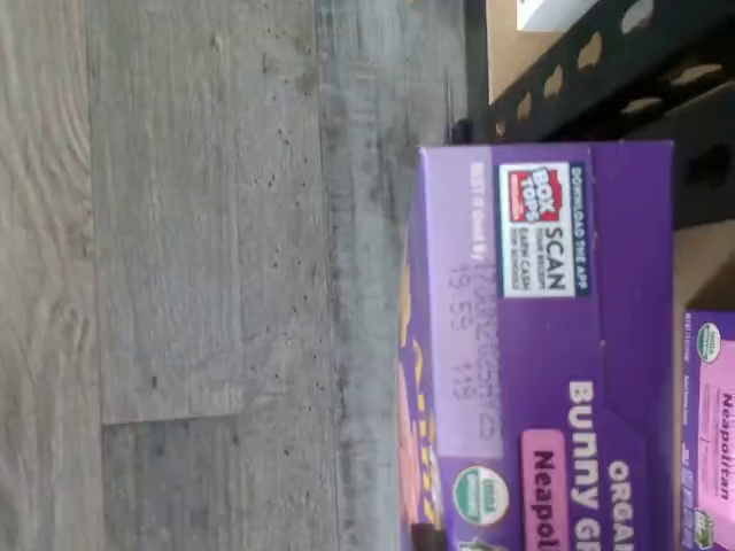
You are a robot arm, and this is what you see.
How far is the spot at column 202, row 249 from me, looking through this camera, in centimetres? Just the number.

43.7

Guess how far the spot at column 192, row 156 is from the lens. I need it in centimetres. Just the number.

43.8

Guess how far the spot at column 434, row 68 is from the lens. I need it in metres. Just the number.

0.463

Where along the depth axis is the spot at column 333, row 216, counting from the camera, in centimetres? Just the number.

45.1

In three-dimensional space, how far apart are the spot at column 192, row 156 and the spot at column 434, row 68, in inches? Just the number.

6.7

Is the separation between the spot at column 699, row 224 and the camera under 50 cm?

Yep.

